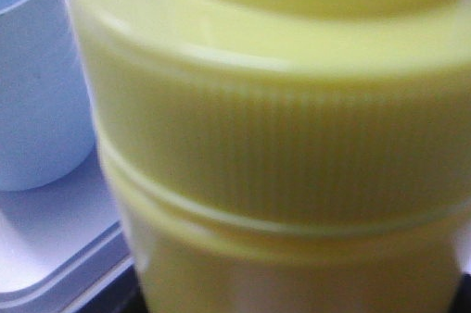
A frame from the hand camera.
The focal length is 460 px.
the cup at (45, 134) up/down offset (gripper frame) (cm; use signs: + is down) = -1.3
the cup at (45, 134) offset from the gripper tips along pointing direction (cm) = 8.2
